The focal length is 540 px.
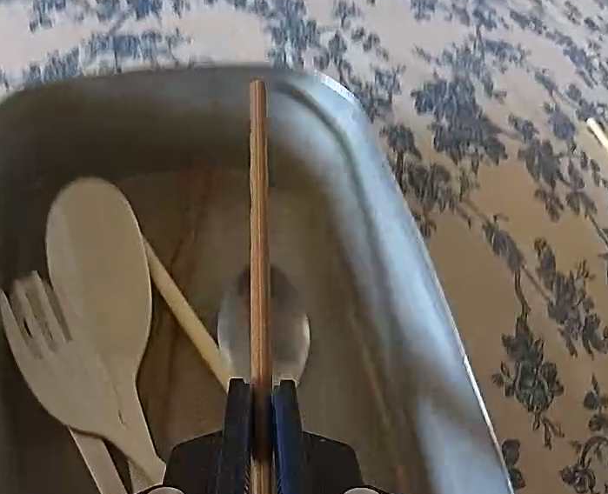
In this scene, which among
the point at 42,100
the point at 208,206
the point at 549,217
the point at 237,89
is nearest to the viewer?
the point at 42,100

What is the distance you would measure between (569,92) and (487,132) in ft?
0.35

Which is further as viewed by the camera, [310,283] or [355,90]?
[355,90]

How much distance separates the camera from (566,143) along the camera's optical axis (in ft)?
0.93

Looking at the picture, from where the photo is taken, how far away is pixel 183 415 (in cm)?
15.7

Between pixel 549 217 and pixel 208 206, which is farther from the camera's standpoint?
pixel 549 217

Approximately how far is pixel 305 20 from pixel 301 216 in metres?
0.14

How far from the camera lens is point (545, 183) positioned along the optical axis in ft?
0.84

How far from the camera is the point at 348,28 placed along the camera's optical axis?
11.51 inches

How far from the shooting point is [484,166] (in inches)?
9.90

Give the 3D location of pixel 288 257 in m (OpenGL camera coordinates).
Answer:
(-0.006, -0.004, -0.196)

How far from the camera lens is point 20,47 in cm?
23.4

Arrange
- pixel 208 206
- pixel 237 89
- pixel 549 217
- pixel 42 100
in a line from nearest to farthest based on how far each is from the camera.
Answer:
pixel 42 100
pixel 237 89
pixel 208 206
pixel 549 217

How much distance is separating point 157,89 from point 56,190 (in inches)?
2.03

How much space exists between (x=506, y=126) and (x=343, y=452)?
23.4 cm

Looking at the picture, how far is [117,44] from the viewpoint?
0.25m

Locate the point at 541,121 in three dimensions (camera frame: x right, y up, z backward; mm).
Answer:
(141, 74, -289)

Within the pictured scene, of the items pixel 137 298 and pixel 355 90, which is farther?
pixel 355 90

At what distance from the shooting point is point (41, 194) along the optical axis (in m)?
0.17

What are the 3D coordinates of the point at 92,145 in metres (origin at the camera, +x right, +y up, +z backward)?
(-0.073, 0.036, -0.173)

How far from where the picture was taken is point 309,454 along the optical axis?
0.302ft

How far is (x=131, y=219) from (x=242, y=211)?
0.05 metres

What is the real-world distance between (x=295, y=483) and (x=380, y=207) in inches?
3.84
